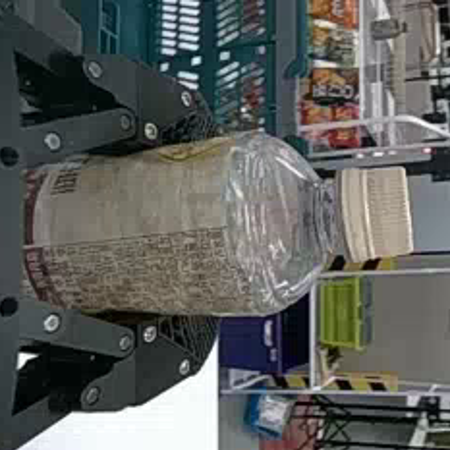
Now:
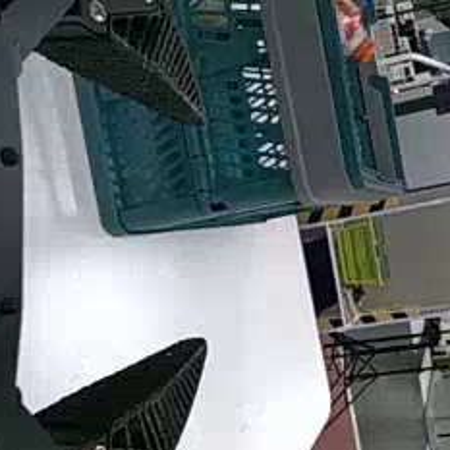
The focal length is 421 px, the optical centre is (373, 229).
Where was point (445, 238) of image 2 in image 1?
[436, 310]
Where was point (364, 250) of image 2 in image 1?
[345, 309]
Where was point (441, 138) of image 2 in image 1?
[447, 204]
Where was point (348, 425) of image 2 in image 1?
out of view
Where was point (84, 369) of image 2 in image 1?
out of view
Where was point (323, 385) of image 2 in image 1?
out of view
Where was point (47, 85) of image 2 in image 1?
out of view
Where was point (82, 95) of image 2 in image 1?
out of view
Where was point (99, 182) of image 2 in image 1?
out of view
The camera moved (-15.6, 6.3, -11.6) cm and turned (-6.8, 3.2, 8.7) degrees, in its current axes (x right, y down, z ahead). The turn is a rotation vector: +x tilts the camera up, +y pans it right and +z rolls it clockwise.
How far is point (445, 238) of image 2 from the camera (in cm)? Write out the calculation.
Match in image 1: (436, 310)
Lens distortion: small
Without the rotation = (436, 310) rotated by (6.8, -3.2, -8.7) degrees = (419, 250)
Parallax in x = 419 − 445 = -26 px
Pixels from centre = 419 − 373 = 46 px
Depth = (focal length × move right − pixels from centre × move ahead) / parallax = (421 × (-15.6) − 46 × (-11.6)) / (-26) = (-6567.6 − (-533.6)) / (-26) = -6034 / (-26) = 232.1 cm
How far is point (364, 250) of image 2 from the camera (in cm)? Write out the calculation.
Match in image 1: (345, 309)
Lens distortion: small
Without the rotation = (345, 309) rotated by (6.8, -3.2, -8.7) degrees = (331, 264)
Parallax in x = 331 − 364 = -33 px
Pixels from centre = 331 − 373 = -42 px
Depth = (focal length × move right − pixels from centre × move ahead) / parallax = (421 × (-15.6) − (-42) × (-11.6)) / (-33) = (-6567.6 − 487.2) / (-33) = -7054.8 / (-33) = 213.8 cm
